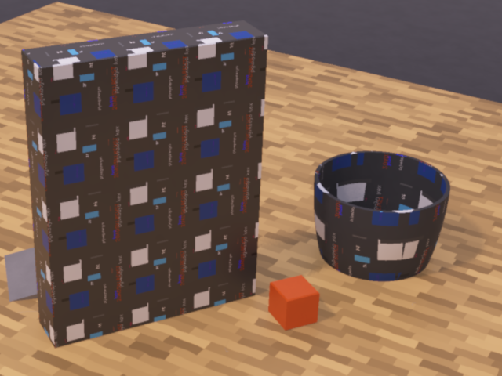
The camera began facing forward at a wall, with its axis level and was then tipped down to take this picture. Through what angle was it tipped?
around 28°

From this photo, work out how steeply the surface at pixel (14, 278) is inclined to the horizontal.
around 12°

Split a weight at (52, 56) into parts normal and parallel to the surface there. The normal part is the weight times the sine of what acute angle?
around 90°

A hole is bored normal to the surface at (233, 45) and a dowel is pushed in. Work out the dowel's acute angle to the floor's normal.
around 88°

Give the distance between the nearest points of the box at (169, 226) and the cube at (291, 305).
around 0.025 metres

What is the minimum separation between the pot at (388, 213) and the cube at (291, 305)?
around 0.058 metres

